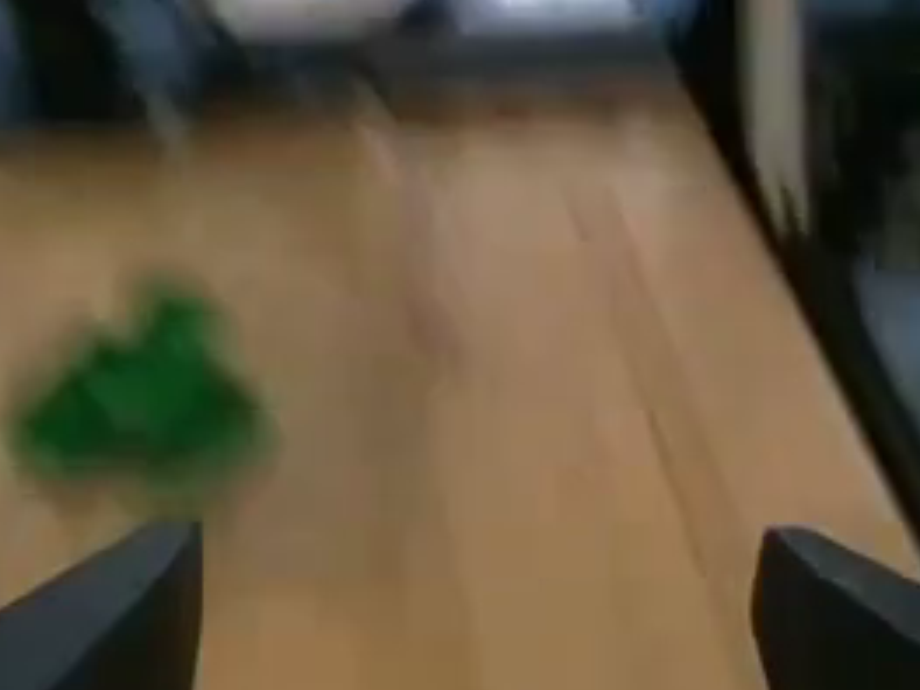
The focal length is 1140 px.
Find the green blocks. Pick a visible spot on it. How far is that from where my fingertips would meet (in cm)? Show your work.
Where the fingertips would meet: pixel (486, 577), depth: about 11.0 cm
Green blocks: pixel (145, 394), depth: about 48.7 cm
Ahead = object depth - fingertip depth = 48.7 - 11.0 = 37.7 cm
Right of the fingertips: about -11.2 cm
Down from the fingertips: about -1.3 cm
Total distance = sqrt(ahead^2 + right^2 + down^2) = sqrt(37.7^2 + (-11.2)^2 + (-1.3)^2) = 39.3 cm
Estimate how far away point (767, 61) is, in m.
0.615
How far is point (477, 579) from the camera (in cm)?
47.1
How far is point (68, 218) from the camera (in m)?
0.616
